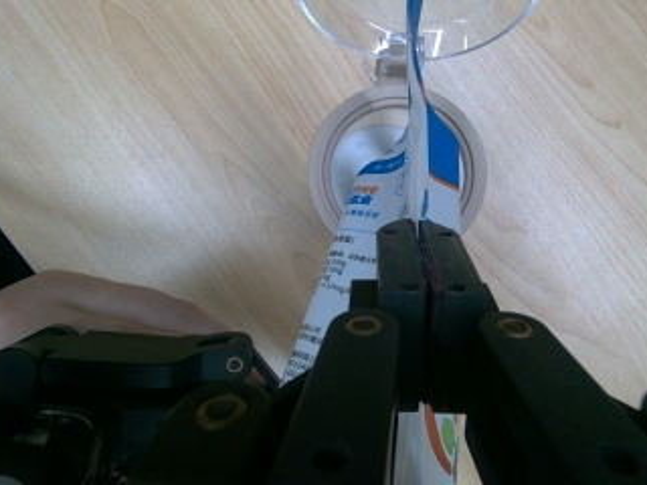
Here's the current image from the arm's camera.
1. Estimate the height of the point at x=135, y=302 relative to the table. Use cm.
It's 11 centimetres up.
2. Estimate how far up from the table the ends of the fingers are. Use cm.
The drop is 17 centimetres.
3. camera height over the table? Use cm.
The camera is at 29 centimetres.
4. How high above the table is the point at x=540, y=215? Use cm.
It's 0 centimetres up.
